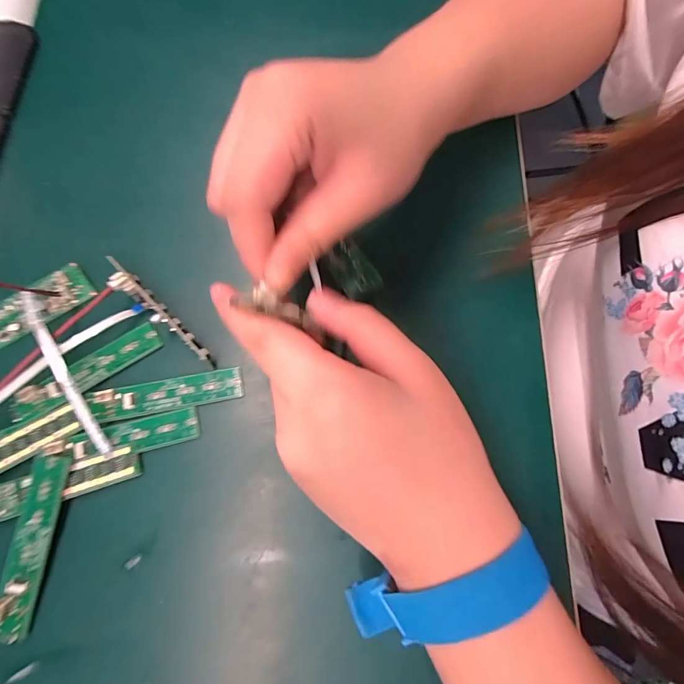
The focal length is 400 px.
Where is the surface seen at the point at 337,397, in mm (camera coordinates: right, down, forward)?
(-1, 18, 129)

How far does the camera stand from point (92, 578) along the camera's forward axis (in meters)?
0.198

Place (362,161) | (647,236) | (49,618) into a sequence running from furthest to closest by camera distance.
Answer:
1. (49,618)
2. (647,236)
3. (362,161)

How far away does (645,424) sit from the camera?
0.531 feet

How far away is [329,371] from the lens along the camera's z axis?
0.448 ft

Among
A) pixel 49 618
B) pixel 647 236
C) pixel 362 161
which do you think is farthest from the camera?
pixel 49 618

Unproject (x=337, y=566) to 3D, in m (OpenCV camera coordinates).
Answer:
(-0.002, 0.116, 0.207)

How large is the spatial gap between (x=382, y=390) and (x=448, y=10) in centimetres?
20.5

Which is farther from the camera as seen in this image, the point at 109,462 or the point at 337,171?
the point at 109,462

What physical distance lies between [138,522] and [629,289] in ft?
0.862

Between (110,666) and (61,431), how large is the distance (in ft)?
0.380

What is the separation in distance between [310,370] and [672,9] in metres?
0.266

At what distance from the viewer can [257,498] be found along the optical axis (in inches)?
8.25

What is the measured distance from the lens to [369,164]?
6.01 inches

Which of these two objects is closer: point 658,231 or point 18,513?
point 658,231

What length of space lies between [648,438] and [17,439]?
30.0 centimetres

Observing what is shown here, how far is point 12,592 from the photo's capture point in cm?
18.9

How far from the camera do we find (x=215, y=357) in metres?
0.230

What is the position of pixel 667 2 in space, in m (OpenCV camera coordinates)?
(0.170, -0.177, 0.208)

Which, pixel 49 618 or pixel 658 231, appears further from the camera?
pixel 49 618

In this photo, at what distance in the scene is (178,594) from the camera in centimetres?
19.7

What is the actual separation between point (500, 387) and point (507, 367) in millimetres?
12

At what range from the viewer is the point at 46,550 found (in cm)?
19.6
